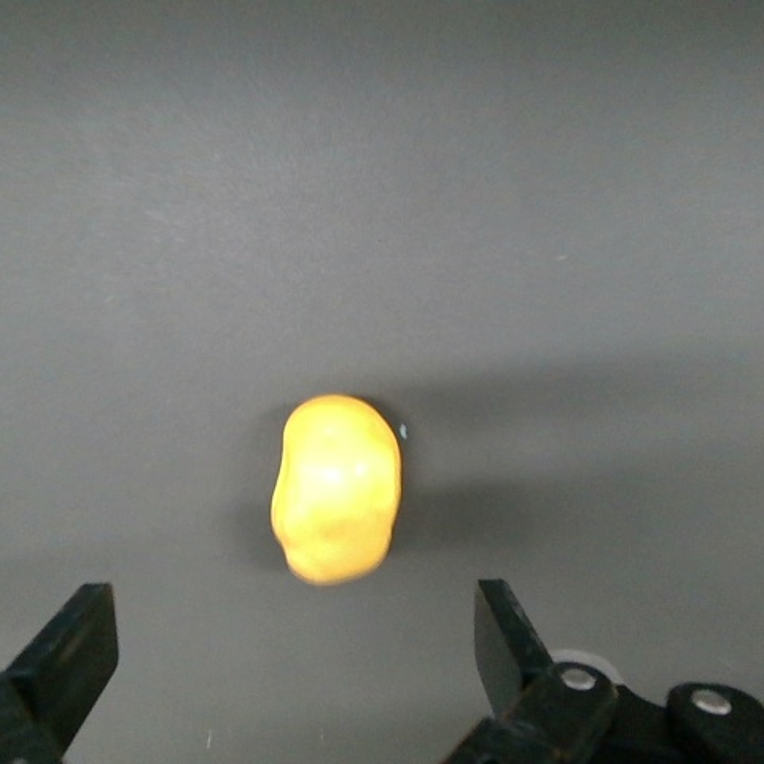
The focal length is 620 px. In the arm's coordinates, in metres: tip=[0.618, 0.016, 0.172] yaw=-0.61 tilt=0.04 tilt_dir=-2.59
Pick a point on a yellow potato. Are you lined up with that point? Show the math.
Yellow potato: at (336, 497)
Spot straight below the gripper: (317, 492)
Error right in the image ≈ 0.008 m
Error up in the image ≈ -0.003 m
Image right, in the arm's axes = (cos(yaw), sin(yaw)) = (cos(-0.61), sin(-0.61)) = (0.820, -0.573)
Image up, in the arm's axes = (-sin(yaw), cos(yaw)) = (0.573, 0.820)
Move = error right × image right + error up × image up = 0.008 × (0.820, -0.573) + (-0.003) × (0.573, 0.820) = (0.005, -0.007) m
Target = tip + move = (0.618, 0.016) + (0.005, -0.007) = (0.623, 0.009) m
Length of the move = √(0.005² + (-0.007)²) = 0.009 m
Lined up (within 0.02 m)? 0.009 < 0.02, so yes
